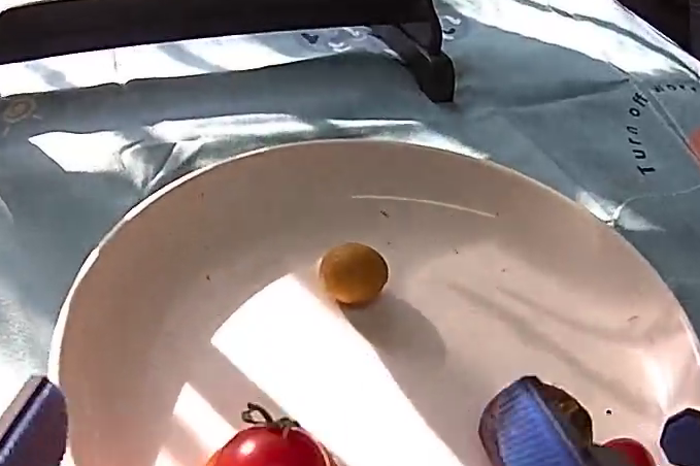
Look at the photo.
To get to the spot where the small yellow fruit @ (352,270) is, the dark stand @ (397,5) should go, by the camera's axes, 58 millimeters left, 179 millimeters down and 189 millimeters back.
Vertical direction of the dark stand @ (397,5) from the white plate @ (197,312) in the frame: up
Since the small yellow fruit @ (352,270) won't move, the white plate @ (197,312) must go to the right in the image to meet it.
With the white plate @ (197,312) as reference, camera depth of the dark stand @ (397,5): farther.
